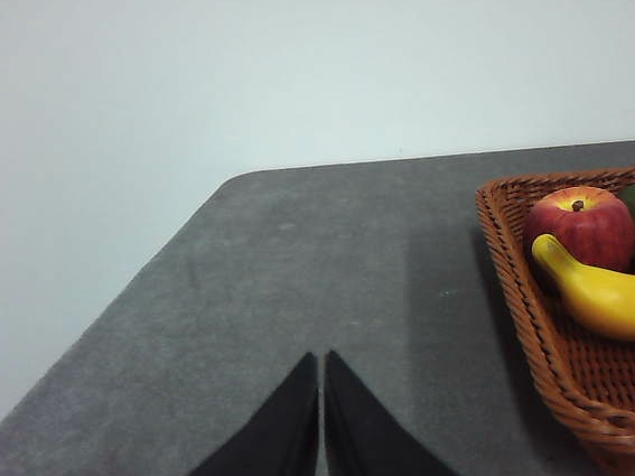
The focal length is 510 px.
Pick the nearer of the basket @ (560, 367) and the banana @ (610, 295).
The basket is closest.
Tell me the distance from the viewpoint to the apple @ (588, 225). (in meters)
Around 0.323 meters.
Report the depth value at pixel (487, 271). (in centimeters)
The camera is 42.4 centimeters from pixel (487, 271).
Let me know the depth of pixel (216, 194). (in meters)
Close to 0.724 meters.
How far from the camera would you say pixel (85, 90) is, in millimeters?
That's 751 millimeters.
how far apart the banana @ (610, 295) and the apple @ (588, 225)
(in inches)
I'd say 2.2 inches.
